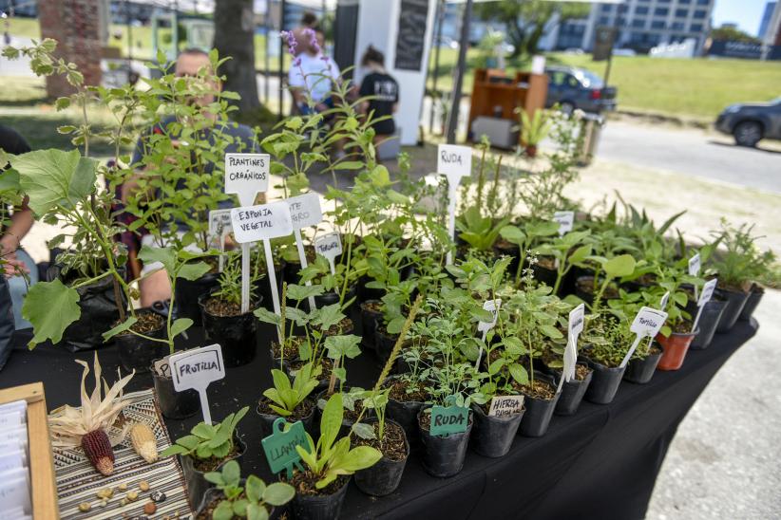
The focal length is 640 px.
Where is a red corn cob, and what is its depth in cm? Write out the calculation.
Location: (99, 451)
Edge pixels: (90, 432), (109, 473)
Size in pixels = √((109 − 90)² + (473 − 432)²) = 45 px
Real size ≈ 8.1 cm
Distance = focal length × real size / size in pixels = 640 × 8.1 / 45 = 115.2 cm
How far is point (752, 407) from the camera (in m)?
2.67
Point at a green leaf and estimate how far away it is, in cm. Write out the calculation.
Location: (54, 177)
Edge pixels: (19, 176), (94, 180)
Size in pixels = √((94 − 19)² + (180 − 176)²) = 75 px
Real size ≈ 13.6 cm
Distance = focal length × real size / size in pixels = 640 × 13.6 / 75 = 116.1 cm
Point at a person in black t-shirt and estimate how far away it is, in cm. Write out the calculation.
Location: (379, 94)
Edge pixels: (371, 46), (385, 139)
Size in pixels = √((385 − 371)² + (139 − 46)²) = 94 px
Real size ≈ 70.9 cm
Distance = focal length × real size / size in pixels = 640 × 70.9 / 94 = 482.7 cm
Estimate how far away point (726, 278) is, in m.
1.98
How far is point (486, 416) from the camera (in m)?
1.20
